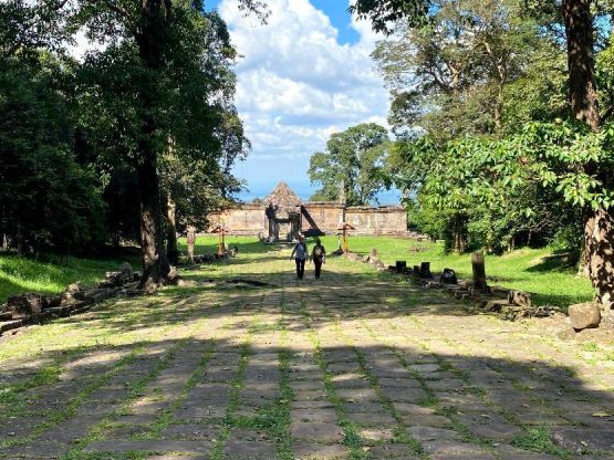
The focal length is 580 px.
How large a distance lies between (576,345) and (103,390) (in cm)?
586

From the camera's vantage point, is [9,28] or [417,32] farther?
[417,32]

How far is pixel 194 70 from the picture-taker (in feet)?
47.6

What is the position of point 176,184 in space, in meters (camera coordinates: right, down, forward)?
(-5.52, -1.94, 24.32)

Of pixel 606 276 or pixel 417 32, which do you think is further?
pixel 417 32

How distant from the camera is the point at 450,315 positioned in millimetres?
10736

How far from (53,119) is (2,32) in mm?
2197

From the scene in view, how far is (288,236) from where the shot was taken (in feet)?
153

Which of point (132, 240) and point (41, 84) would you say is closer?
point (41, 84)

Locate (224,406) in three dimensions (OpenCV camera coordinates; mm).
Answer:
(-702, 1480, 4926)

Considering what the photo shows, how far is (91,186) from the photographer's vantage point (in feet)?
66.7

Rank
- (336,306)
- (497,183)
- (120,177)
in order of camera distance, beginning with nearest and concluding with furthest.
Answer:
(497,183), (336,306), (120,177)

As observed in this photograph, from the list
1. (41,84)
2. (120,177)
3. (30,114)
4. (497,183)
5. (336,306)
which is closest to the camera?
(497,183)

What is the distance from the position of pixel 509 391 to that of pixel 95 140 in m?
11.0

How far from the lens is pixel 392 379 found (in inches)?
233

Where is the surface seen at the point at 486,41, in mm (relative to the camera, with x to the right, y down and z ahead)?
(7438, -7865, 24328)

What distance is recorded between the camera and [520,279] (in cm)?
1881

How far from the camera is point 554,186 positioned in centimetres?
880

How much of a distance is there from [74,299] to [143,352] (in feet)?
16.6

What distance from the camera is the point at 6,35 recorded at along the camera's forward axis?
509 inches

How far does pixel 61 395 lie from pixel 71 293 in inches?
264

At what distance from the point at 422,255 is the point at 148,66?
20.0m

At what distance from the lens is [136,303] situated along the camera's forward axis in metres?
12.8
